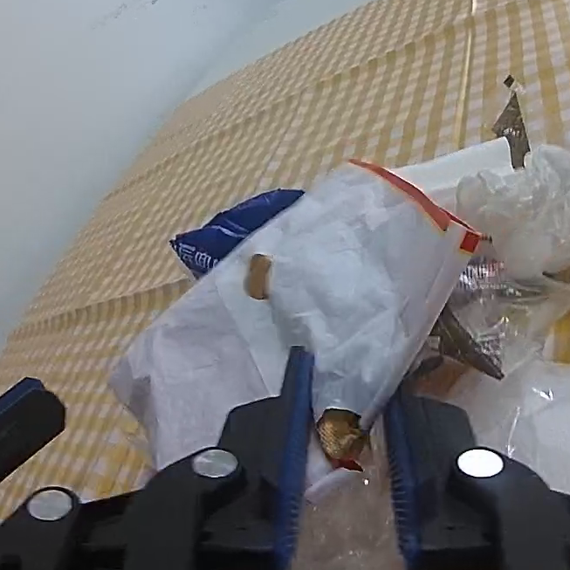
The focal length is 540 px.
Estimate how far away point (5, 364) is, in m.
0.532
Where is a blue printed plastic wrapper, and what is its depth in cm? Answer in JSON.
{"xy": [204, 246], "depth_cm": 26.3}
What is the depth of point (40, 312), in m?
0.574
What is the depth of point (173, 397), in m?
0.134
